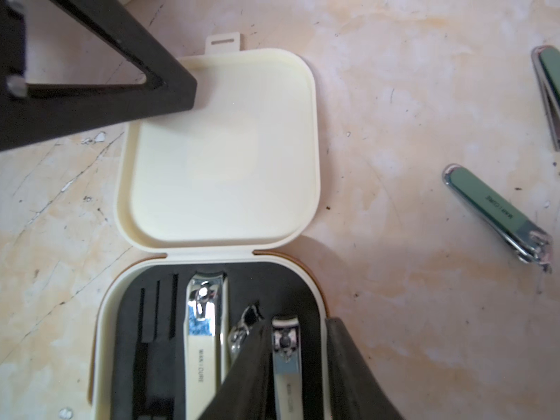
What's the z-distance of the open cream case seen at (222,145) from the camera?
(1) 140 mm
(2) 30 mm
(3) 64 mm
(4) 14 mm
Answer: (1) 140 mm
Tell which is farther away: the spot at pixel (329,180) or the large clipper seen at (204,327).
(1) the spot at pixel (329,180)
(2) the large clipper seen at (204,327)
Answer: (1) the spot at pixel (329,180)
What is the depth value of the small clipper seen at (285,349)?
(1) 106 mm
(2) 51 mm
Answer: (1) 106 mm
